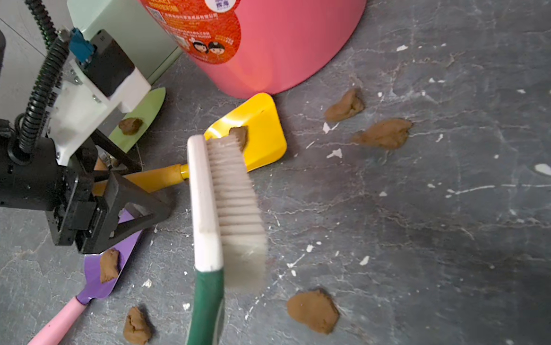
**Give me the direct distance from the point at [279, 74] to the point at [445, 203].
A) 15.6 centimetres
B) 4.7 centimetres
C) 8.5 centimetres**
A

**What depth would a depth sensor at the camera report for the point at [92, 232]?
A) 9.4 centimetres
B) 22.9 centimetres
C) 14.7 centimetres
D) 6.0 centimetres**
B

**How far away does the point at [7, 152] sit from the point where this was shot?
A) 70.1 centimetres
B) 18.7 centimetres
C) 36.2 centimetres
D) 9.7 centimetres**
B

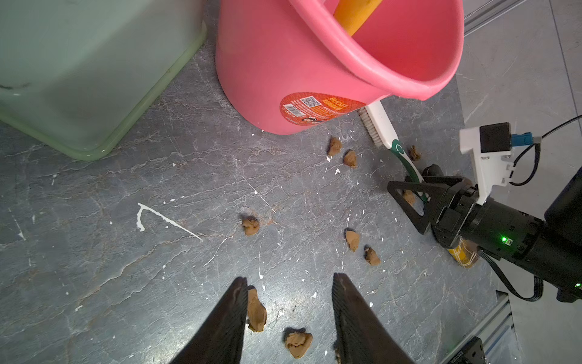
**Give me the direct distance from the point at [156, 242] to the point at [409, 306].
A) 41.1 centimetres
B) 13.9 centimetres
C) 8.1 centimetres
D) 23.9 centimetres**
A

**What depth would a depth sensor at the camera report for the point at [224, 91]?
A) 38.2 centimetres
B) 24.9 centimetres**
B

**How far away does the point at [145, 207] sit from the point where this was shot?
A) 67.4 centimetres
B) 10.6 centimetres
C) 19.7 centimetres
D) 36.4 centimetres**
C

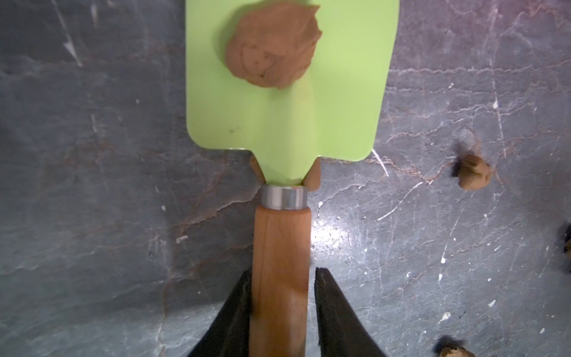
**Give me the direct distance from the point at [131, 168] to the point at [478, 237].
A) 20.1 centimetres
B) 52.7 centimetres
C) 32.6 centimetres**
A

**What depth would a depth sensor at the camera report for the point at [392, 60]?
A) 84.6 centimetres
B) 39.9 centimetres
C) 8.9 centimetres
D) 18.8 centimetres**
C

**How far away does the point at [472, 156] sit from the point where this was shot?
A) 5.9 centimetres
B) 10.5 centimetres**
B

